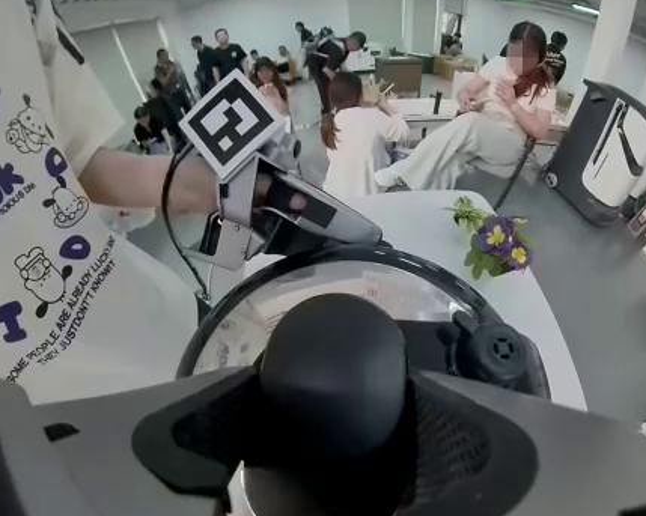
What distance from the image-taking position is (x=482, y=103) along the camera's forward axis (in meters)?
0.91

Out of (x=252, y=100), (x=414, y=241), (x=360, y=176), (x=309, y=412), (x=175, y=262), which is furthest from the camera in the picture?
(x=175, y=262)

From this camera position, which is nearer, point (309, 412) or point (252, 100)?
point (309, 412)

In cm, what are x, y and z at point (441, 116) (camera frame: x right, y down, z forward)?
(87.5, -105.6, 141.1)

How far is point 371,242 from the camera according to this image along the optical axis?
0.20m

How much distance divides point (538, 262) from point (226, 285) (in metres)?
2.06

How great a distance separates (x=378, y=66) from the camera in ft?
10.48

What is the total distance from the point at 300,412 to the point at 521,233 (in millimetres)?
363

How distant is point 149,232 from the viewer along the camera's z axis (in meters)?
2.01

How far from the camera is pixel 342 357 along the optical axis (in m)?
0.08

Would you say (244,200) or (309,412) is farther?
(244,200)

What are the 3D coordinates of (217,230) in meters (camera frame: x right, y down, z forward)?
(-0.102, -0.026, 0.209)

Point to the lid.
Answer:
(240,307)

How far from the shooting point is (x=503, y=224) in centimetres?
27.6

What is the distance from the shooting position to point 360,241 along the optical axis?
7.99 inches

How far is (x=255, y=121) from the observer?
0.505ft

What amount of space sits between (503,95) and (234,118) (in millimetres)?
1385

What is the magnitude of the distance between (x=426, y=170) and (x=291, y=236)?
42.32 inches
